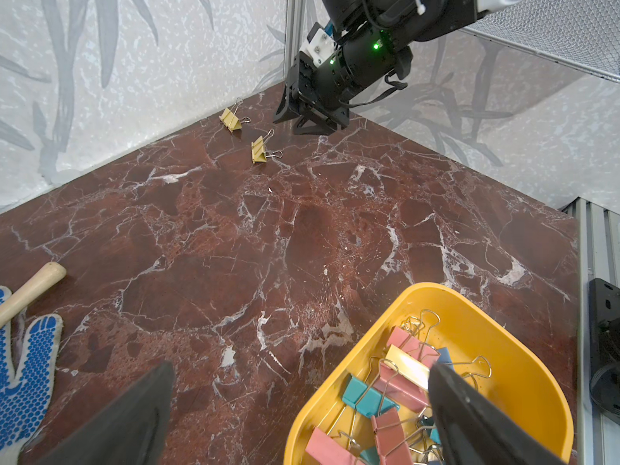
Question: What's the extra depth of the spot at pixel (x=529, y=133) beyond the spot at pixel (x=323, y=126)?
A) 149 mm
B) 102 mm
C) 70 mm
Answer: A

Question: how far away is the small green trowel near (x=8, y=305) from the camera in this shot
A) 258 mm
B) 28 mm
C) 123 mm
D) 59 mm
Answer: A

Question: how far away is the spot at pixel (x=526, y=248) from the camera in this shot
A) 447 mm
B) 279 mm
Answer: A

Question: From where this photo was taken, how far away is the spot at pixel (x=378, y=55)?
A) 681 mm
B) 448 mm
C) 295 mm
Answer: C

